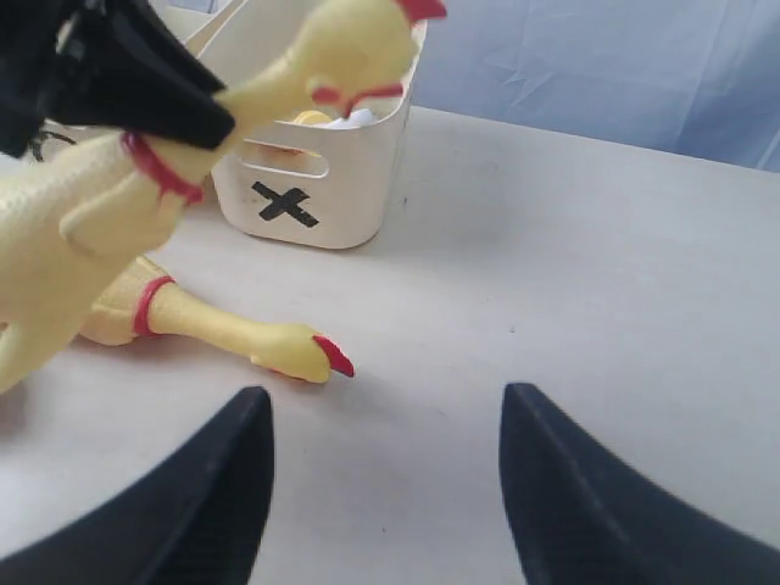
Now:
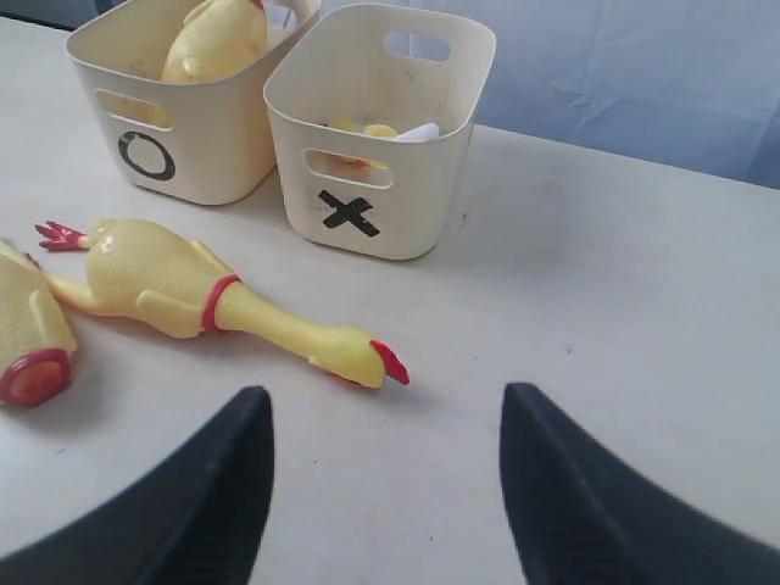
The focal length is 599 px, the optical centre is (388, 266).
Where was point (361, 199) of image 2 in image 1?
[296, 189]
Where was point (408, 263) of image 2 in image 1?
[350, 252]
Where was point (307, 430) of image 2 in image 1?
hidden
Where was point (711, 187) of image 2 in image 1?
[643, 159]
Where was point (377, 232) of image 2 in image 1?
[315, 222]
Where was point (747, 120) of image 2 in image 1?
[675, 91]
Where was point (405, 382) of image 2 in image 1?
[350, 374]
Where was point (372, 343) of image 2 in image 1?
[315, 338]
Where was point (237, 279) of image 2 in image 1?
[169, 280]
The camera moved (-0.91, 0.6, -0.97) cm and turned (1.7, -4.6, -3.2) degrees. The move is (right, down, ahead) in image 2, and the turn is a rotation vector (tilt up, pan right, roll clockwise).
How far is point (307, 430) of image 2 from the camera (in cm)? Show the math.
Match in image 1: hidden, so can't triangulate
Depth ≈ 44.4 cm
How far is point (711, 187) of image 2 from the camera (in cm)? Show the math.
Match in image 1: (643, 159)
Lens distortion: small
Without the rotation = (643, 159) rotated by (-1.7, 4.6, 3.2) degrees = (706, 190)
Parallax in x = 706 − 711 = -5 px, too small to triangulate
Depth ≈ 68.4 cm
